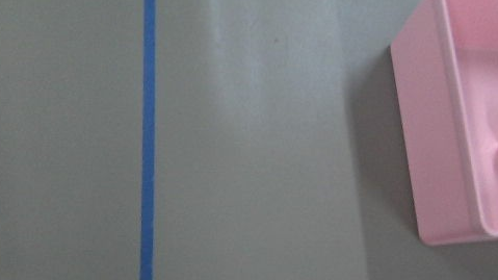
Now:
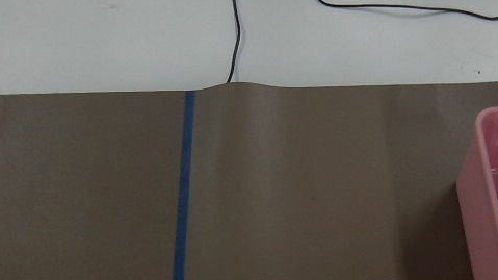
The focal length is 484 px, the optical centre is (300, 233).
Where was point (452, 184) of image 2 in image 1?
[387, 47]
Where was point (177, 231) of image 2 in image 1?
[145, 50]
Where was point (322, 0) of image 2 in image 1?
out of view
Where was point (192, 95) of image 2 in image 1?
out of view
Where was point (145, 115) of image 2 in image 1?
out of view
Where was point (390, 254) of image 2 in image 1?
[340, 97]
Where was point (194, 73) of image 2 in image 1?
out of view
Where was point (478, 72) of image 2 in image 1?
out of view
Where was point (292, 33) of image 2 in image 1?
out of view
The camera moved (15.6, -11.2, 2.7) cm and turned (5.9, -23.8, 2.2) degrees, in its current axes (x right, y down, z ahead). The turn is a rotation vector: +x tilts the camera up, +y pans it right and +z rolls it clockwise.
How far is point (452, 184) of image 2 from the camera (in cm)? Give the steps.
In image 1: (387, 47)
Lens distortion: small
Without the rotation = (387, 47) rotated by (-5.9, 23.8, -2.2) degrees = (610, 68)
Parallax in x = 610 - 452 = 158 px
Pixels from centre = 610 - 300 = 310 px
Depth = (focal length × move right - pixels from centre × move ahead) / parallax = (484 × 15.6 - 310 × 2.7) / 158 = (7550.4 - 837) / 158 = 6713.4 / 158 = 42.5 cm
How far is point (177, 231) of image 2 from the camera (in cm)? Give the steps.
In image 1: (145, 50)
Lens distortion: small
Without the rotation = (145, 50) rotated by (-5.9, 23.8, -2.2) degrees = (347, 114)
Parallax in x = 347 - 177 = 170 px
Pixels from centre = 347 - 300 = 47 px
Depth = (focal length × move right - pixels from centre × move ahead) / parallax = (484 × 15.6 - 47 × 2.7) / 170 = (7550.4 - 126.9) / 170 = 7423.5 / 170 = 43.7 cm
